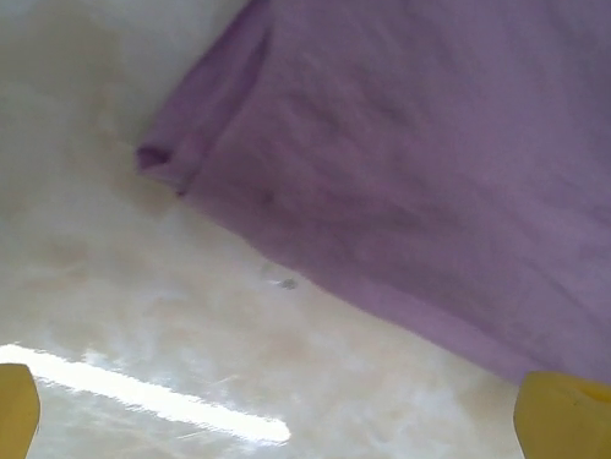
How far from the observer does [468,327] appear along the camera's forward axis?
0.193 m

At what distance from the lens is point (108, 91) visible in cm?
12.6

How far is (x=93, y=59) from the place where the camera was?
123 mm

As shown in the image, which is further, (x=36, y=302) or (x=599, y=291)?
(x=599, y=291)

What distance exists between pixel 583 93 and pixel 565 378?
147 mm

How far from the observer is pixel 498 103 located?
17.8 centimetres

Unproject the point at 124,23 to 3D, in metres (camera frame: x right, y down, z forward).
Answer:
(-0.049, -0.055, 0.124)

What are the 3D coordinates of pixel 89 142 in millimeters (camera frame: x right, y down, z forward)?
(-58, -24, 126)

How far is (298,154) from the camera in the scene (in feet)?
0.492

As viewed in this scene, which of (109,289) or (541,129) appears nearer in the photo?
(109,289)

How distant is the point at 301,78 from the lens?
5.77 inches

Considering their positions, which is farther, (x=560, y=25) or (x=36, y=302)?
(x=560, y=25)

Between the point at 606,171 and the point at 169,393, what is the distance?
194mm

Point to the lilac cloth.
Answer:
(441, 138)

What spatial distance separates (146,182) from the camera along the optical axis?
134 millimetres

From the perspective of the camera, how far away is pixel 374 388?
0.181m

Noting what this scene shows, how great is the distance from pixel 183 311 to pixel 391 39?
10.9 cm

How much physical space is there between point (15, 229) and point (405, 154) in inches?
4.81
